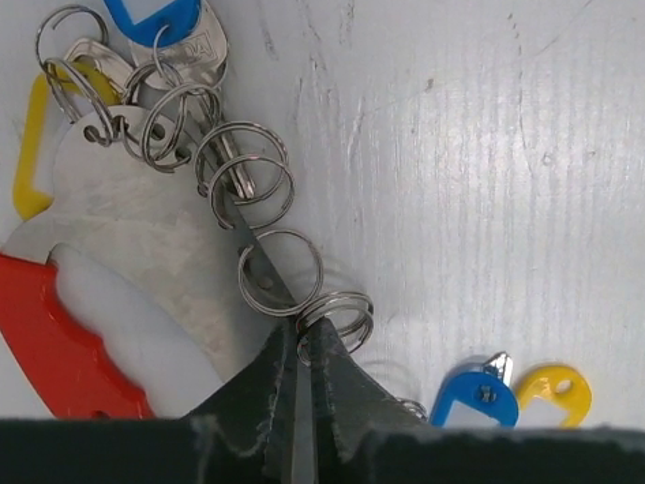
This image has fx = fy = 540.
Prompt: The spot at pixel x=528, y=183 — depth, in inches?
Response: 5.7

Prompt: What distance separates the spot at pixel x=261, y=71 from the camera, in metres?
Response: 0.136

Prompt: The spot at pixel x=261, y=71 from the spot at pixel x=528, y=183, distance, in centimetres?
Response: 7.6

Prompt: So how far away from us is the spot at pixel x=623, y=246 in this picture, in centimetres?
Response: 14.9

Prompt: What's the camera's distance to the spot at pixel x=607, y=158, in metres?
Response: 0.141

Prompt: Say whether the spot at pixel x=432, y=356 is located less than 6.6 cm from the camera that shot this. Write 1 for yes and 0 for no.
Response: 0

